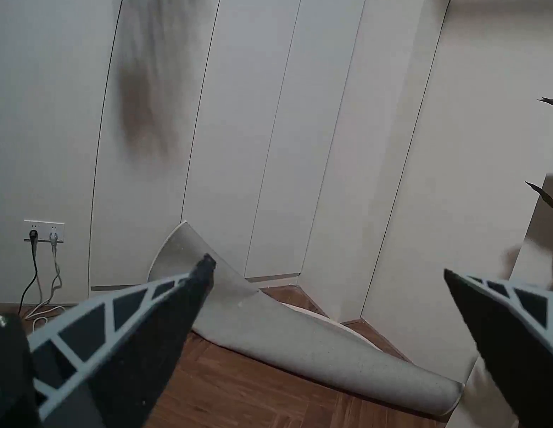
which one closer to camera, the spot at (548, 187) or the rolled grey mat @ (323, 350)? The spot at (548, 187).
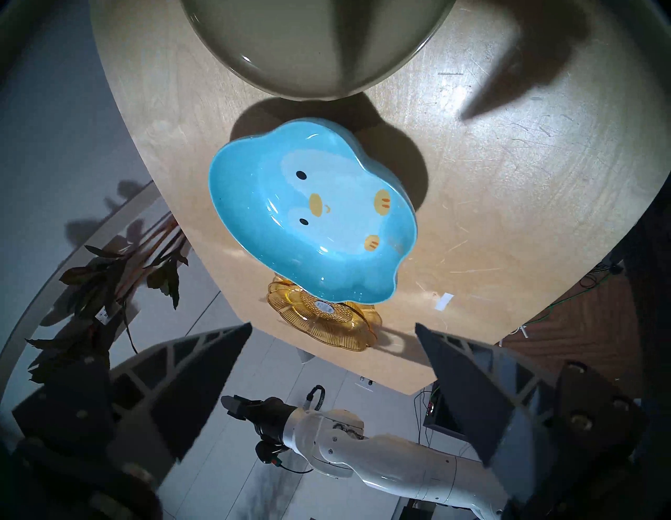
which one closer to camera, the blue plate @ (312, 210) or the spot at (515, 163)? The spot at (515, 163).
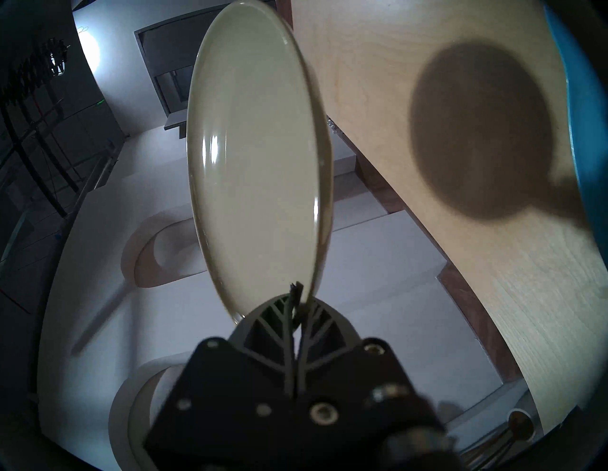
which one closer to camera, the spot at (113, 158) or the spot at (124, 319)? The spot at (124, 319).
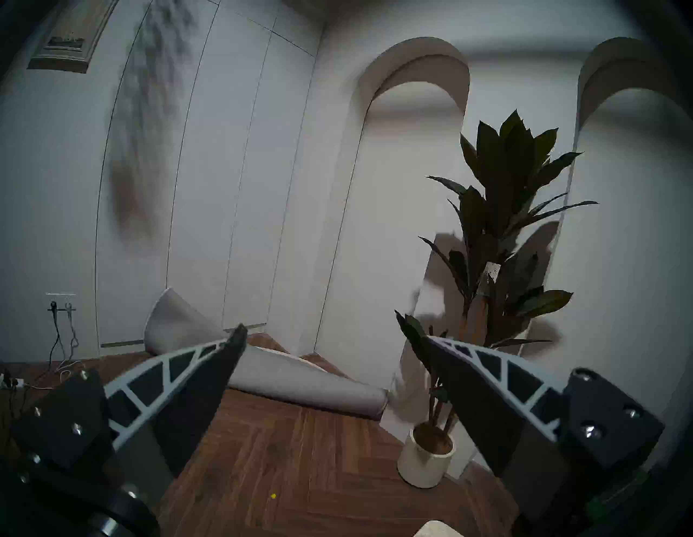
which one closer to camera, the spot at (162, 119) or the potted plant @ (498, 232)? The potted plant @ (498, 232).
